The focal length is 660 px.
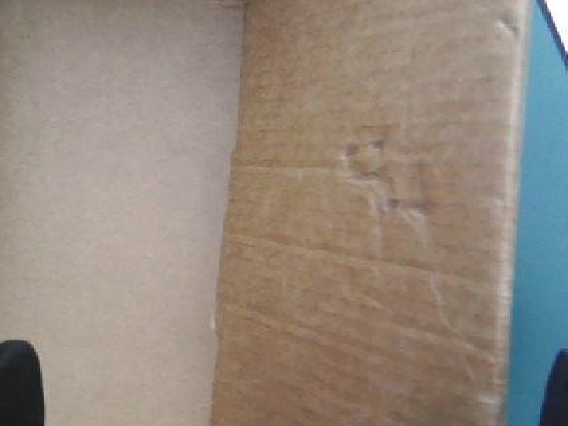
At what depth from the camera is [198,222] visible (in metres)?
0.244

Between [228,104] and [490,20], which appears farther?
[228,104]

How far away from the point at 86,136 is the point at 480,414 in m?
0.180

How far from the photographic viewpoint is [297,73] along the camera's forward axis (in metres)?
0.177

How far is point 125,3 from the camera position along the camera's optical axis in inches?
9.81

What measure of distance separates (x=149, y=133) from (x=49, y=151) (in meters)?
0.040

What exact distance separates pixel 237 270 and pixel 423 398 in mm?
75

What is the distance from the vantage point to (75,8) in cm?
25.2

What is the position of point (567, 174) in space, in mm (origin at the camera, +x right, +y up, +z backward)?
(79, 11, -185)

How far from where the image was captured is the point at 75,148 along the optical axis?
25.2 centimetres

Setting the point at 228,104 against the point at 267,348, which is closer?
the point at 267,348

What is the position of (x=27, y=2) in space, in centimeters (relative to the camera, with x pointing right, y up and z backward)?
(-9.7, 8.0, -25.5)

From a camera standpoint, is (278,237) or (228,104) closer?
(278,237)

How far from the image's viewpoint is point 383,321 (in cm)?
14.8

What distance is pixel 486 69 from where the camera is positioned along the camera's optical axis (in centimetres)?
13.0

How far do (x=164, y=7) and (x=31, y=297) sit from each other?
120 millimetres

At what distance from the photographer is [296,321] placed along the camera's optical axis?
172 millimetres

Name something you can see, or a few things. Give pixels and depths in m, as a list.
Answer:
- raised side wall [376, 262]: 0.150 m
